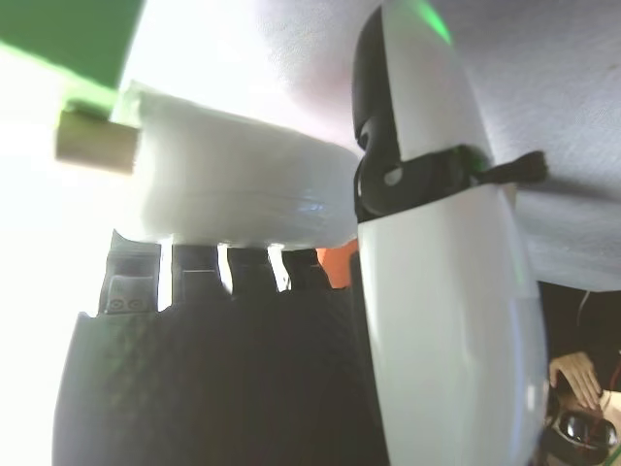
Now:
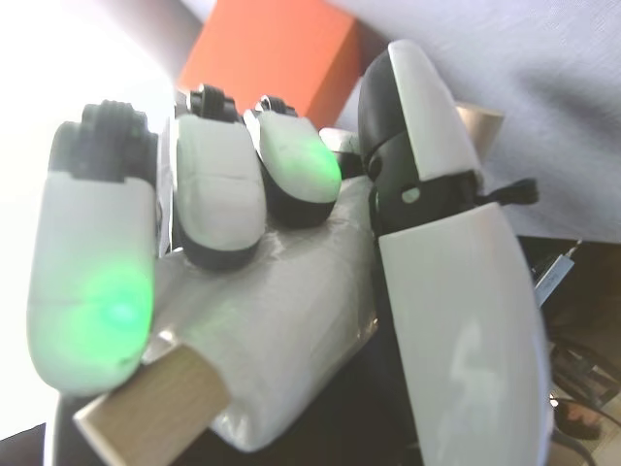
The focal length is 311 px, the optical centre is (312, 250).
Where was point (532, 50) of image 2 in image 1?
[520, 134]
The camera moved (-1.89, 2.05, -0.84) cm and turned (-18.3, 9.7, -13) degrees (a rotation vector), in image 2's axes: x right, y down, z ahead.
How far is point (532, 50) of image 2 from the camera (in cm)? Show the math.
Same point in image 1: (520, 134)
Lens distortion: too large to triangulate
Depth by eye: about 14.7 cm
